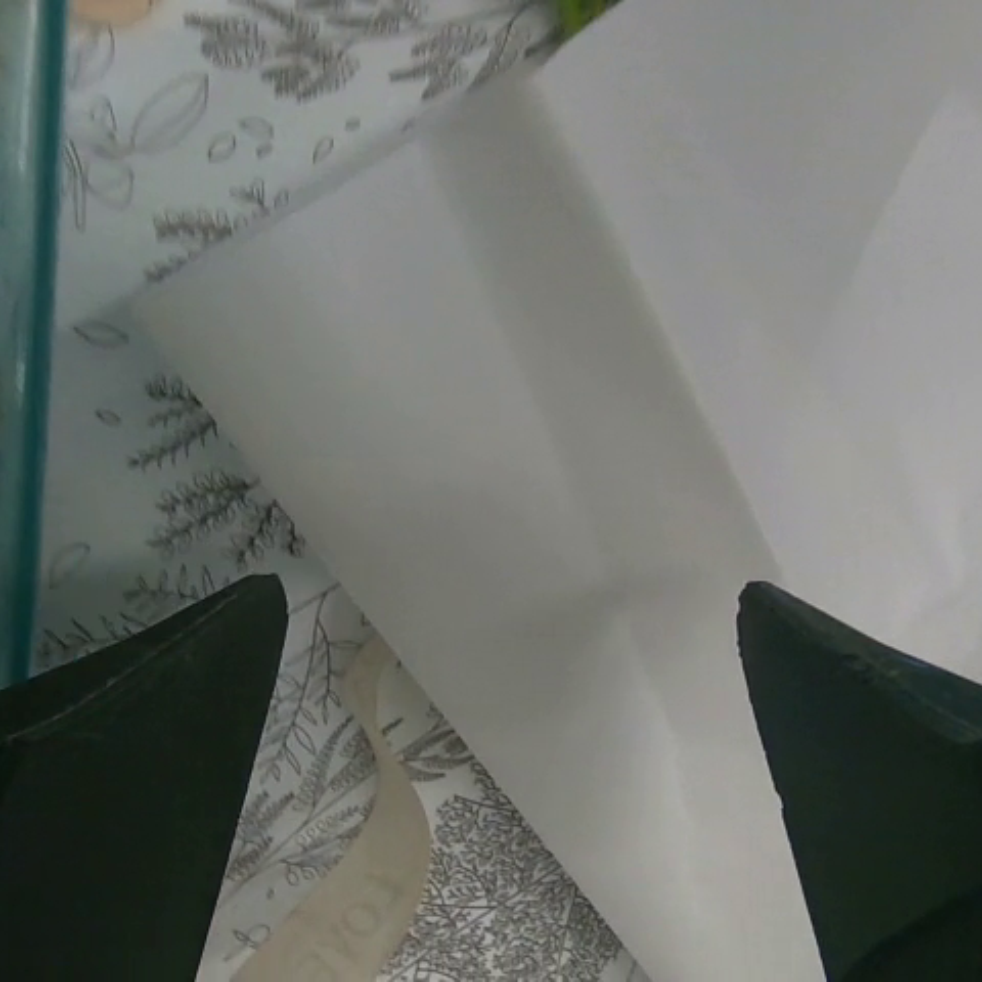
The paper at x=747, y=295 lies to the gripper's right.
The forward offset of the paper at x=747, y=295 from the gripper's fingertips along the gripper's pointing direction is 0.048 m.
